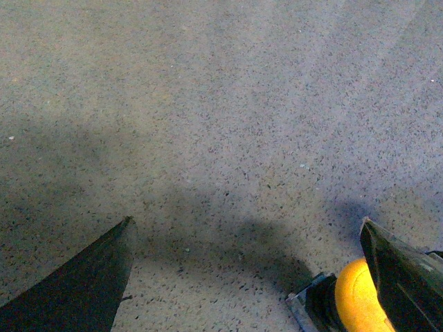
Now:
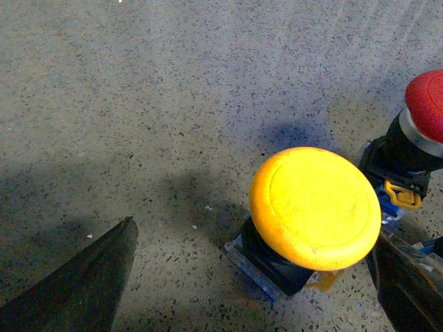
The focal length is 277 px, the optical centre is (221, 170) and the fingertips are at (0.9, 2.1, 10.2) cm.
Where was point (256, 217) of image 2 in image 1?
[340, 303]
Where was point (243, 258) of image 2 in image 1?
[302, 310]
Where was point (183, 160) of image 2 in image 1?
[266, 210]
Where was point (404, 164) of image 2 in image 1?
out of view
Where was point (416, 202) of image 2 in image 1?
out of view
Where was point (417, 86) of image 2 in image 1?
out of view
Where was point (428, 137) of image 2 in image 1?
out of view
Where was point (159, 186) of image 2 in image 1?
[244, 226]
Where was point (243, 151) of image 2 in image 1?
[315, 216]
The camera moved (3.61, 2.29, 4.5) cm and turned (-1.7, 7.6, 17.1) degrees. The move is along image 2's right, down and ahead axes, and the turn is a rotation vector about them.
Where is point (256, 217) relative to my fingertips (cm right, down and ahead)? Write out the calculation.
Match in image 1: (340, 303)
Lens distortion: small
With the camera's turn undone = (340, 303) rotated by (1.7, -7.6, -17.1) degrees = (328, 254)
Parallax in x = 328 - 256 = 72 px
Pixels from centre = 328 - 221 = 107 px
Depth = (focal length · move right - pixels from centre · move ahead) / parallax = (277 · 3.61 - 107 · 4.5) / 72 = (999.97 - 481.5) / 72 = 518.47 / 72 = 7.2 cm
Right of the camera = (x - centre x) · depth / focal length = (256 - 221) · 7.2 / 277 = 0.9 cm
Down from the camera = (y - centre y) · depth / focal length = (217 - 170) · 7.2 / 277 = 1.2 cm
Offset = (right, down, depth) - fingertips = (0.9, 1.2, 7.2) - (0.9, 2.1, 10.2) = (0.0, -0.9, -3.0) cm
Between the fingers? no
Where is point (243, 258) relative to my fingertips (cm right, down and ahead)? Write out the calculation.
Match in image 1: (302, 310)
Lens distortion: small
With the camera's turn undone = (302, 310) rotated by (1.7, -7.6, -17.1) degrees = (297, 272)
Parallax in x = 297 - 243 = 54 px
Pixels from centre = 297 - 221 = 76 px
Depth = (focal length · move right - pixels from centre · move ahead) / parallax = (277 · 3.61 - 76 · 4.5) / 54 = (999.97 - 342) / 54 = 657.97 / 54 = 12.2 cm
Right of the camera = (x - centre x) · depth / focal length = (243 - 221) · 12.2 / 277 = 1.0 cm
Down from the camera = (y - centre y) · depth / focal length = (258 - 170) · 12.2 / 277 = 3.9 cm
Offset = (right, down, depth) - fingertips = (1.0, 3.9, 12.2) - (0.9, 2.1, 10.2) = (0.1, 1.8, 2.0) cm
Between the fingers? no
